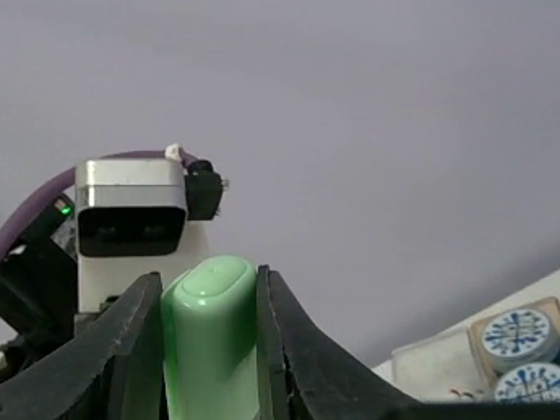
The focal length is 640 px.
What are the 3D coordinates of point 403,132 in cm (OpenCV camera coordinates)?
(12.4, -7.9, 66.2)

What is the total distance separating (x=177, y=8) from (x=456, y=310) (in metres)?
0.45

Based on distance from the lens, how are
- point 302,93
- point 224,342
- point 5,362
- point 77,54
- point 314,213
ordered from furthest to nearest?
point 314,213 → point 302,93 → point 77,54 → point 5,362 → point 224,342

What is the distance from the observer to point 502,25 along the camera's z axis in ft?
2.08

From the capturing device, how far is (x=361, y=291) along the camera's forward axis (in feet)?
2.38

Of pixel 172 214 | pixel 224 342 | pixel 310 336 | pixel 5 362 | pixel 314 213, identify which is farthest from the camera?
pixel 314 213

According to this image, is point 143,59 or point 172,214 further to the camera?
point 143,59

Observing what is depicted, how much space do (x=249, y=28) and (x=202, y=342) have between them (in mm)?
512

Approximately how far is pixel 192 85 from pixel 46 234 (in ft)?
1.11

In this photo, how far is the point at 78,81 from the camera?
59.7cm

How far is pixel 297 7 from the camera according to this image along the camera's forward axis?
1.980 ft

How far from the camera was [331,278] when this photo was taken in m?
0.72

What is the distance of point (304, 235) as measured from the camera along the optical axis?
69.3 cm

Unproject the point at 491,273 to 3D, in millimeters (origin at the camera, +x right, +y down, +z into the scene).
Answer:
(235, 71, 735)

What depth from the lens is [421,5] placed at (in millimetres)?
618

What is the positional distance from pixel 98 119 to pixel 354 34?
0.26 meters

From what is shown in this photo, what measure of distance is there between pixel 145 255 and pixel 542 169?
54.6cm

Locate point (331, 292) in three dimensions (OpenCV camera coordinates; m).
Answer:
(0.057, 0.092, 0.723)

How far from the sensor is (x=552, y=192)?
70.7cm

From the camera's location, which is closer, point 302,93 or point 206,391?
point 206,391

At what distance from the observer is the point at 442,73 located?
645 mm

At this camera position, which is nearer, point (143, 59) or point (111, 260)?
point (111, 260)

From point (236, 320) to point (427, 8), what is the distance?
0.55 metres
